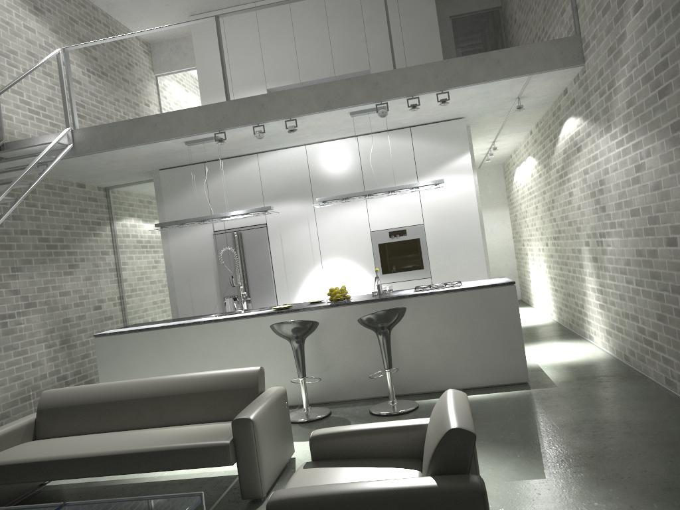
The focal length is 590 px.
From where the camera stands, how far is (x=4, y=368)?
6467mm

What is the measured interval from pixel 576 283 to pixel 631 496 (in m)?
4.81

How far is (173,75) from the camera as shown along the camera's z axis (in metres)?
11.3

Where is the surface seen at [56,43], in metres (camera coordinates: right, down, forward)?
(-3.98, -2.96, 8.25)

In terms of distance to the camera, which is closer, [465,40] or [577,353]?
[577,353]

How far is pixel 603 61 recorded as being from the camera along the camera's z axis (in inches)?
208

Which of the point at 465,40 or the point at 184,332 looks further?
the point at 465,40

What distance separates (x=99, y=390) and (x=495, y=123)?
20.3 ft

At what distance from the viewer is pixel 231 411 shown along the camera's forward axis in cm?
423

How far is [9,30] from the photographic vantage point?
7.32m

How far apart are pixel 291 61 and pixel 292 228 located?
364 cm

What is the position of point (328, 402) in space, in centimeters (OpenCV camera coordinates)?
(-12, 149, 592)

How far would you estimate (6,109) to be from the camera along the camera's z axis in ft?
23.2

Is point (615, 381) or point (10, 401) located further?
point (10, 401)

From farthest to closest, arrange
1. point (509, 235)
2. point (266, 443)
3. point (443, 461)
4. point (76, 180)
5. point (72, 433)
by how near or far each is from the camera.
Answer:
1. point (509, 235)
2. point (76, 180)
3. point (72, 433)
4. point (266, 443)
5. point (443, 461)

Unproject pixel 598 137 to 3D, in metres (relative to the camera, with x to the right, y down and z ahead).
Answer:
(2.52, -1.14, 5.73)

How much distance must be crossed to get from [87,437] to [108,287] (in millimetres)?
4866

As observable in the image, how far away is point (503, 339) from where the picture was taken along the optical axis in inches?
221

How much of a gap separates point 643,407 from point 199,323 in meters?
4.12

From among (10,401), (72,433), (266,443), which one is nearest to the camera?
(266,443)

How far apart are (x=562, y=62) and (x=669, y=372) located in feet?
10.2

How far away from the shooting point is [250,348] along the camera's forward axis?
6.01 m

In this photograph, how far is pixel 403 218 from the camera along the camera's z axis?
764 centimetres
